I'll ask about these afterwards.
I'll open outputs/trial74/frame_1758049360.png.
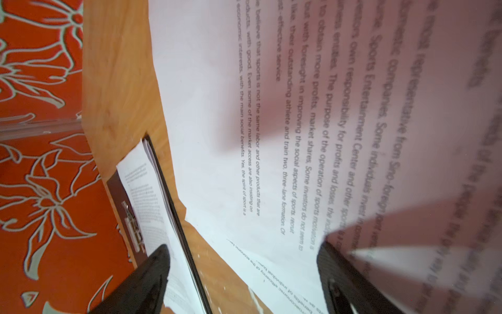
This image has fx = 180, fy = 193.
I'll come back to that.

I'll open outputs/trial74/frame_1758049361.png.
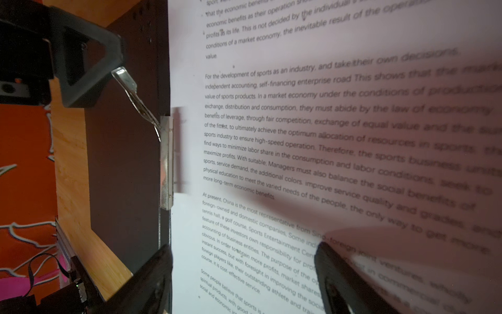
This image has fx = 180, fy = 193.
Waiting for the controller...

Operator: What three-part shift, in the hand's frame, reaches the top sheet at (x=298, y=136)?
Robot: 3.2 centimeters to the right, 5.0 centimeters up and 3.1 centimeters forward
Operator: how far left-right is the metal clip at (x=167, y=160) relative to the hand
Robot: 6.9 centimeters to the left
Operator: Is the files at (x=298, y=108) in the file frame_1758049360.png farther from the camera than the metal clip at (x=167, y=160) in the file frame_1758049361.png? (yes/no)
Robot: no
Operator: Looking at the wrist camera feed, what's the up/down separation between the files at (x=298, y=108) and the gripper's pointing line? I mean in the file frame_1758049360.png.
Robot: 6.6 centimeters up
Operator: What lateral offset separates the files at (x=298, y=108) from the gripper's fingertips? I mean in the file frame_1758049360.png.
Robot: 2.8 centimeters to the right
